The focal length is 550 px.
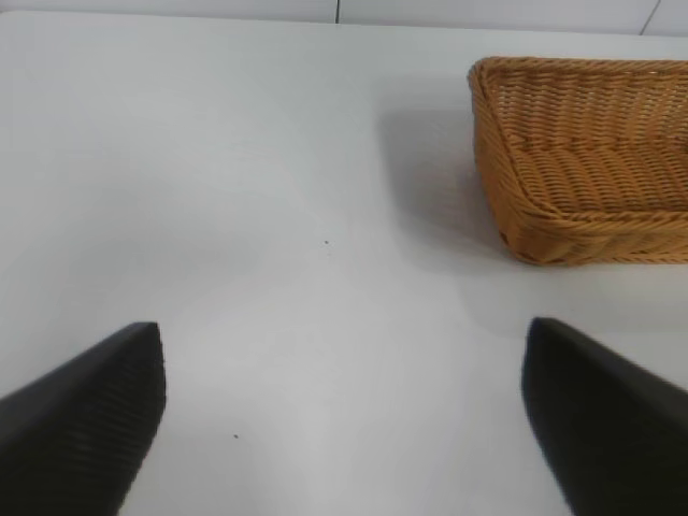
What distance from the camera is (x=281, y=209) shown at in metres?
0.48

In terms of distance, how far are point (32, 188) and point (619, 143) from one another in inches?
21.20

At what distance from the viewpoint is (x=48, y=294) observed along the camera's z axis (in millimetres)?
406

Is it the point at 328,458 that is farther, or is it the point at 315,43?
the point at 315,43

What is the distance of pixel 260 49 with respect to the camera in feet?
2.03

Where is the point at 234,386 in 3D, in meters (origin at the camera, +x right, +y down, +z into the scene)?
(-0.078, 0.096, 0.374)

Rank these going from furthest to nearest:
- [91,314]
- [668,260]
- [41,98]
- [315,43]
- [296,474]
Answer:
[315,43] → [41,98] → [668,260] → [91,314] → [296,474]

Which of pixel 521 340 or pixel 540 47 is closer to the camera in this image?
pixel 521 340

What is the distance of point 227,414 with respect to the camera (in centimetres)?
36.2

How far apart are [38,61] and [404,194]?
39.8 cm

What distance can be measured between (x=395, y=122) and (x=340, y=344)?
260mm

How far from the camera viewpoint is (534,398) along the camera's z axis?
4.68 inches

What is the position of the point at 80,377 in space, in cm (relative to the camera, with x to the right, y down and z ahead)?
(-4.4, 2.2, 9.2)

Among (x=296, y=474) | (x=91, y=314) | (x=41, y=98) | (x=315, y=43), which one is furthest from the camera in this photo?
(x=315, y=43)

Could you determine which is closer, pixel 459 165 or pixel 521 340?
pixel 521 340

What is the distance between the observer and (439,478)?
13.77 inches

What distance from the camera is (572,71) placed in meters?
0.49

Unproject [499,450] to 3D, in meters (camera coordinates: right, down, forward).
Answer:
(0.097, 0.135, 0.364)

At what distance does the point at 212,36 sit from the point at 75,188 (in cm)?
25.4

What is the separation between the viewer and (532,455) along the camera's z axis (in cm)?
36.5

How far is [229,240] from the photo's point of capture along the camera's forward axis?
1.480ft

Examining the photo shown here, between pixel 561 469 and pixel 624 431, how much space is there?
27 millimetres

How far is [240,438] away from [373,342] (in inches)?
4.45
